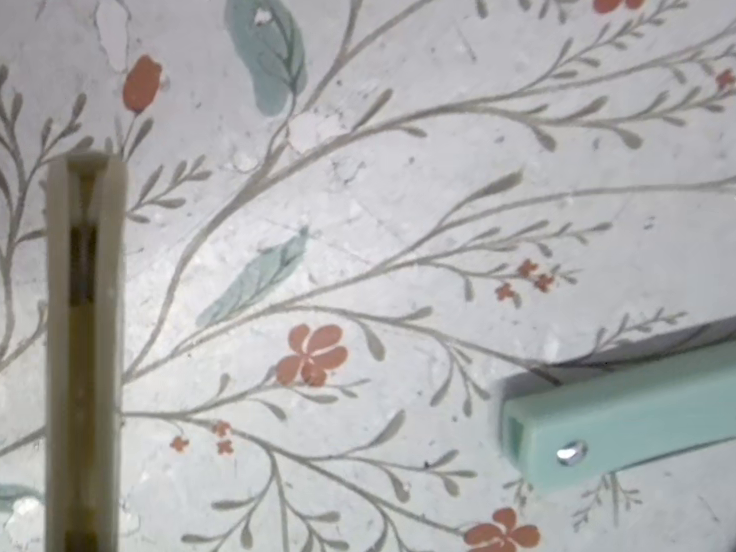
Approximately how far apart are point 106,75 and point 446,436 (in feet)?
0.363

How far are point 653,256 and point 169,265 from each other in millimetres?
104

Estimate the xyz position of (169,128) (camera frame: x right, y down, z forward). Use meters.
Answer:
(-0.036, -0.026, 0.122)

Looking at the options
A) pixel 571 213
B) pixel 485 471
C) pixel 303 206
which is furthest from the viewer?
pixel 485 471

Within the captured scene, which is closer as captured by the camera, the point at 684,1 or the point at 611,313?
the point at 684,1

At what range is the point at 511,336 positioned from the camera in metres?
0.171

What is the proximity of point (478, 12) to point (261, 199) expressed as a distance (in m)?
0.051

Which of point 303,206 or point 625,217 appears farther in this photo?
point 625,217

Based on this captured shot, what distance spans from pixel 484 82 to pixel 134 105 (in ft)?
0.221

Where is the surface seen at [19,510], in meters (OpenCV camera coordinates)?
(-0.076, 0.051, 0.139)

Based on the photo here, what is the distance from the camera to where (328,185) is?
0.460 feet

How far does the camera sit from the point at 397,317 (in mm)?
159

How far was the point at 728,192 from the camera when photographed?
0.579 feet

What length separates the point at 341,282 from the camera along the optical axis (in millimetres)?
150

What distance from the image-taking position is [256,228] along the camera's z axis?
0.137 meters

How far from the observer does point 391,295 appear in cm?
15.6

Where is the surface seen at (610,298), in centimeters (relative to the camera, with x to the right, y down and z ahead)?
(4.7, 0.4, 17.7)

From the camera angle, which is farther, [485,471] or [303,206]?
[485,471]

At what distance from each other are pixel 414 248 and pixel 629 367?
6.2 centimetres

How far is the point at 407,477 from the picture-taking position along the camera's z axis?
6.98 inches

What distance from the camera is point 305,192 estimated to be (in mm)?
139

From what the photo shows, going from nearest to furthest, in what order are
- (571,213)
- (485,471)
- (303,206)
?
(303,206), (571,213), (485,471)

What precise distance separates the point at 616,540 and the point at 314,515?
8.0 centimetres
